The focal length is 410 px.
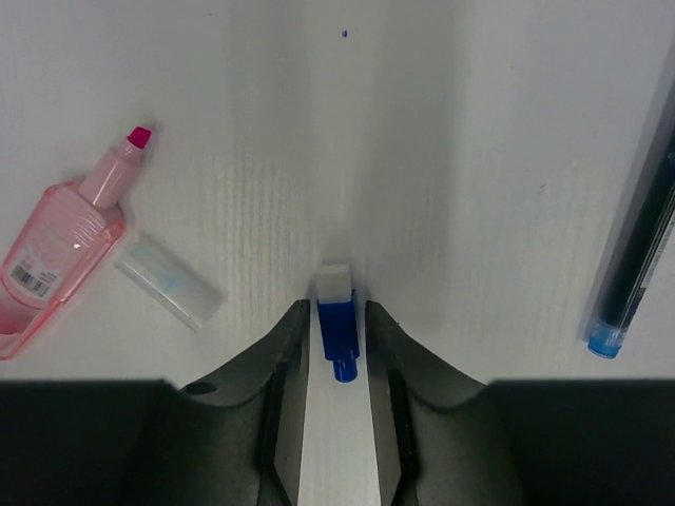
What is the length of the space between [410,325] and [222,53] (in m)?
0.112

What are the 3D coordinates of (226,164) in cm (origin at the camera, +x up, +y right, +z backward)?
(3.1, -3.9, -13.9)

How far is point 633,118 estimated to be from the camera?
12.4cm

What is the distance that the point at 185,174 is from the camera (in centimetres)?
14.2

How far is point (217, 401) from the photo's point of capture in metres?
0.066

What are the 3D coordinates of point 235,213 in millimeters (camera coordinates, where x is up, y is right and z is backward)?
(15, -37, -145)

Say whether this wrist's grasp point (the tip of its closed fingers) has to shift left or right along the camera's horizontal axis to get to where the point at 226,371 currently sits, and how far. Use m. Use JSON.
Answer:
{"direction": "left", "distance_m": 0.022}

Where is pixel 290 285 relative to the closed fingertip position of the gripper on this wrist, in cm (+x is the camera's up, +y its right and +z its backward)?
(0.9, -1.7, -0.2)

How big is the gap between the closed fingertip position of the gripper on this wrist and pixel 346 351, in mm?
16

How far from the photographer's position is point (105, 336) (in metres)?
0.166

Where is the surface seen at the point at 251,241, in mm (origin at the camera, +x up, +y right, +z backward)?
(6, -32, -147)

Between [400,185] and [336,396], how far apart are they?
0.088m

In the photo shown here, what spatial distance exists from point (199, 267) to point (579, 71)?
0.459 ft

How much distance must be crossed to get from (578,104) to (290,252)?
103 mm

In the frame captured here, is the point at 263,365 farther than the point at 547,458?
Yes

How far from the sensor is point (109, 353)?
0.169 metres

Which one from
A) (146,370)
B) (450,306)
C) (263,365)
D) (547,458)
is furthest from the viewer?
(146,370)

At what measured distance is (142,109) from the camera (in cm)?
13.5

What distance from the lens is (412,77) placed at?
12.6 cm

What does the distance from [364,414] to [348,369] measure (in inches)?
1.06

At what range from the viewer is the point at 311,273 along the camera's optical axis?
0.490 feet

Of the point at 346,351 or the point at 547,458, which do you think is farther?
the point at 346,351

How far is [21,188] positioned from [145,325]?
6.6 cm

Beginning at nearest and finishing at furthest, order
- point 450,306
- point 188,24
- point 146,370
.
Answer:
point 188,24 < point 450,306 < point 146,370

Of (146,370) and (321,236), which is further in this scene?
(146,370)

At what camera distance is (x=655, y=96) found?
0.398ft

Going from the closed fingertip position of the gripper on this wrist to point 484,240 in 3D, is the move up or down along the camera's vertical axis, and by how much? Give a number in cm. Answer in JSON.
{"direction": "up", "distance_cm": 2.5}
